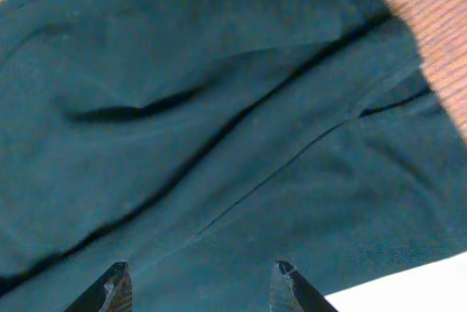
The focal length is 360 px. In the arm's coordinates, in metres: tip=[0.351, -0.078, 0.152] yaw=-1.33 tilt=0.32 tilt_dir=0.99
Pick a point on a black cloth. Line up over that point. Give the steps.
Black cloth: pixel (175, 119)
Spot straight below the gripper: (252, 169)
Error right in the picture ~ -0.055 m
Error up in the picture ~ 0.030 m
Picture right, in the arm's axes = (cos(yaw), sin(yaw)) = (cos(-1.33), sin(-1.33)) = (0.238, -0.971)
Picture up, in the arm's axes = (-sin(yaw), cos(yaw)) = (0.971, 0.238)
Move = error right * picture right + error up * picture up = -0.055 * (0.238, -0.971) + 0.030 * (0.971, 0.238) = (0.016, 0.061) m
New position = tip + move = (0.351, -0.078) + (0.016, 0.061) = (0.367, -0.017) m
Distance to move = sqrt(0.016**2 + 0.061**2) = 0.063 m
Lined up to begin with (within 0.02 m)? 0.063 >= 0.02, so no
